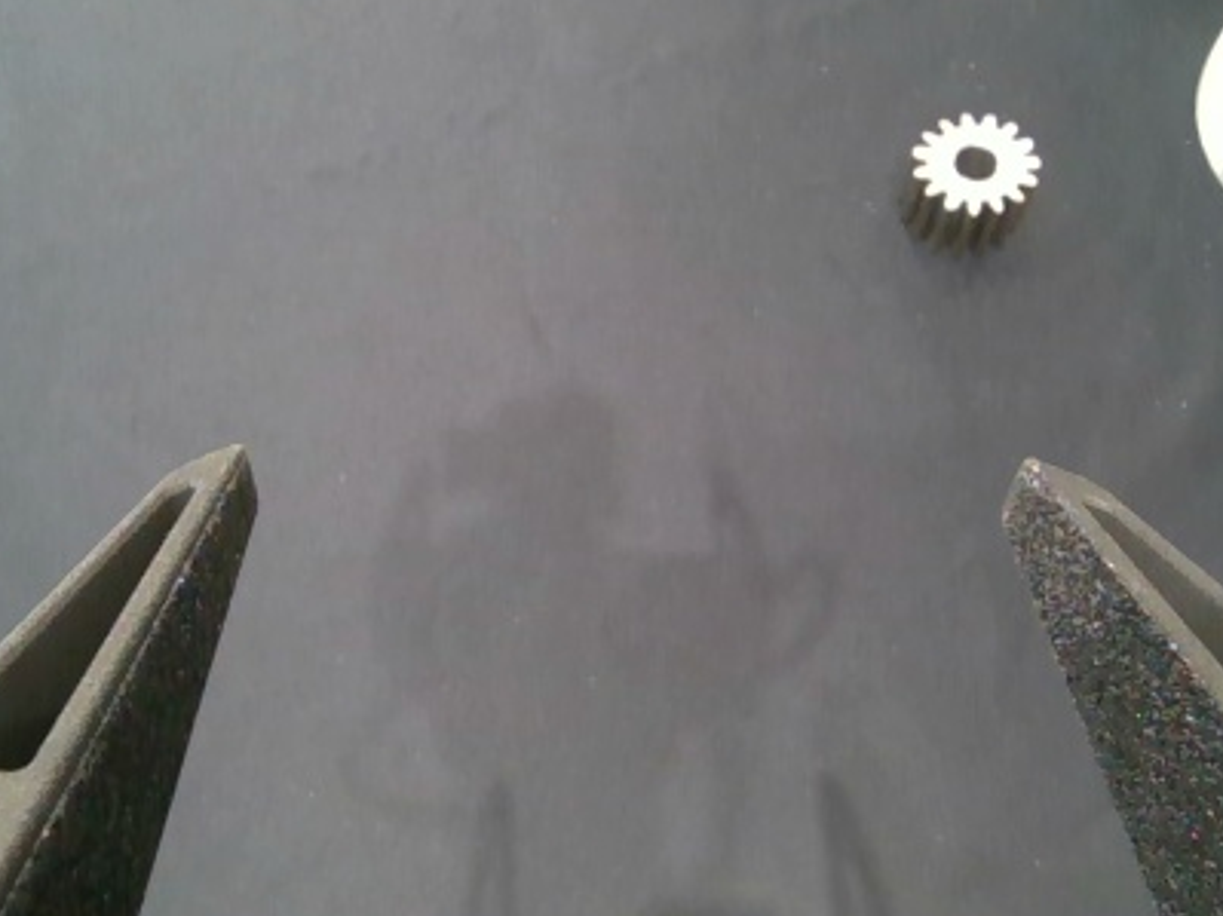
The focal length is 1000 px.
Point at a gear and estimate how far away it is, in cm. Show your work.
Pixel: (973, 176)
Edge pixels: (961, 250), (984, 118)
Size in pixels = √((984 - 961)² + (250 - 118)²) = 134 px
Physical size ≈ 4.6 cm
Depth = focal length × physical size / size in pixels = 1000 × 4.6 / 134 = 34.3 cm
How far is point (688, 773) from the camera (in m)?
0.315
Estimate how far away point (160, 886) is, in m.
0.322
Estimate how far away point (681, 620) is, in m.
0.330
